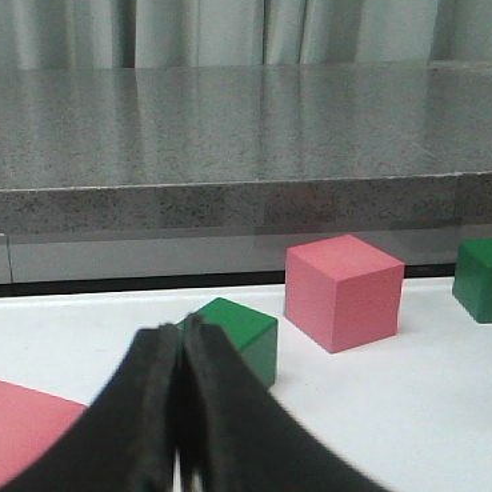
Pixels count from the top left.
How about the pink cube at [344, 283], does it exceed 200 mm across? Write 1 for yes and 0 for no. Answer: 0
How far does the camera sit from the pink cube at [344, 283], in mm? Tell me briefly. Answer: Roughly 449 mm.
